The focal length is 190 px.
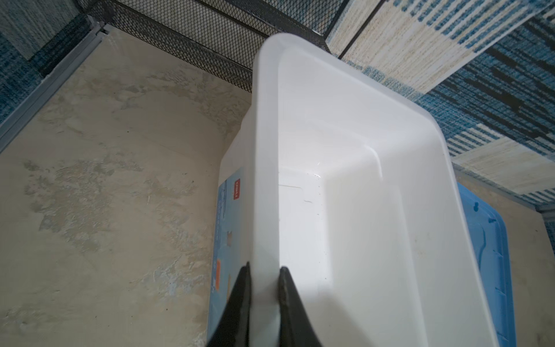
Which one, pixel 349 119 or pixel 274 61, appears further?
pixel 349 119

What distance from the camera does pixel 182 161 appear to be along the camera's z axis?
1.012 feet

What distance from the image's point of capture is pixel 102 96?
308mm

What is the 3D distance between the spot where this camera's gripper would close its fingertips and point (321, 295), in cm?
23.5

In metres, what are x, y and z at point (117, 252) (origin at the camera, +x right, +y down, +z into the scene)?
(-0.190, 0.102, 0.249)

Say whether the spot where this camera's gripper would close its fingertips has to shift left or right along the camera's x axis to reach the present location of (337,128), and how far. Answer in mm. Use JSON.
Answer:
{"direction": "right", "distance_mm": 82}

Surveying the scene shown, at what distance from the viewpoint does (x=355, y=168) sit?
0.29 metres

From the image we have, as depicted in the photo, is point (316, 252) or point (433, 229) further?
point (316, 252)

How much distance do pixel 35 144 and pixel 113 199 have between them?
0.13 meters

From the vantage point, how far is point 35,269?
0.22 metres

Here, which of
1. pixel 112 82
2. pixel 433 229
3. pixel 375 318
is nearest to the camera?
pixel 433 229

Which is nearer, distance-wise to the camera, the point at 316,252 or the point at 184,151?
the point at 316,252

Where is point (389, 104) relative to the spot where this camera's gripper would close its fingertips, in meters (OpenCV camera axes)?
(0.120, -0.108, 0.093)

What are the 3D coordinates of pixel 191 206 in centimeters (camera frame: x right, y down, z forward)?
(-11.2, 5.5, 29.0)

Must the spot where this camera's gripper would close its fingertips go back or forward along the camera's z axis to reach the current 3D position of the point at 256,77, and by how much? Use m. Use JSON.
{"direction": "forward", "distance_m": 0.020}

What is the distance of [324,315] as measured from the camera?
268 millimetres

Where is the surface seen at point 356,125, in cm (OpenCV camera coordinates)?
(10.1, -4.4, 21.8)

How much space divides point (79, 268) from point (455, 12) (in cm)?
58.2

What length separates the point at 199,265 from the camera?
0.27 metres

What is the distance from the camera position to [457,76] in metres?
0.34

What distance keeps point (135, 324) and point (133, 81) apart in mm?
334

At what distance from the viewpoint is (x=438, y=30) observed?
0.951ft

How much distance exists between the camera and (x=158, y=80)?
344 millimetres

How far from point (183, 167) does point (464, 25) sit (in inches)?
18.00

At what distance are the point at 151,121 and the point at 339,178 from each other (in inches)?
12.39

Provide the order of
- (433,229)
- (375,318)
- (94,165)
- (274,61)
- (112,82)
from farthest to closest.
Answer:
1. (112,82)
2. (94,165)
3. (375,318)
4. (433,229)
5. (274,61)

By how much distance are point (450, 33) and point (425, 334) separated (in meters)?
0.38
